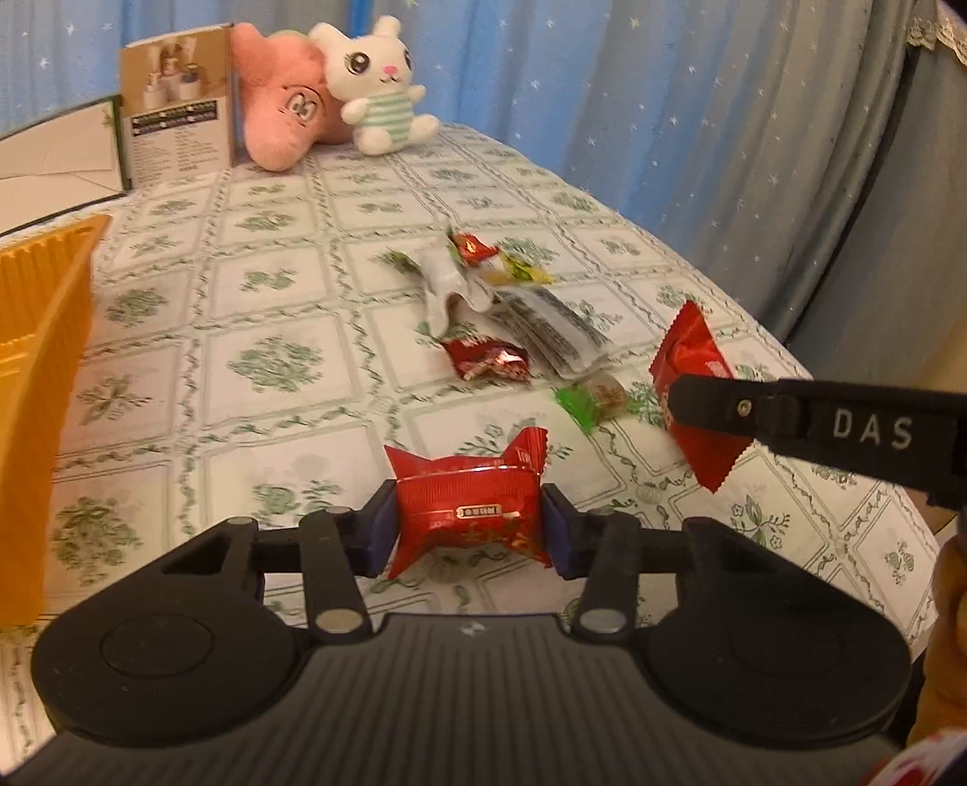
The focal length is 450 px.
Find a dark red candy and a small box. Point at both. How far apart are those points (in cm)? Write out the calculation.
Dark red candy: at (486, 357), depth: about 23.2 cm
Small box: at (176, 127), depth: about 37.5 cm
Gap in the image plane: about 44.7 cm
Depth gap = 37.5 - 23.2 = 14.3 cm
Distance = sqrt(gap in the image plane^2 + depth gap^2) = sqrt(44.7^2 + 14.3^2) = 46.9 cm
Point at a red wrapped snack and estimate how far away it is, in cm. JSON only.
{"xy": [469, 513], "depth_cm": 12.8}
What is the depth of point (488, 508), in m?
0.129
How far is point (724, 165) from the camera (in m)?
0.853
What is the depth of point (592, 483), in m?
0.201
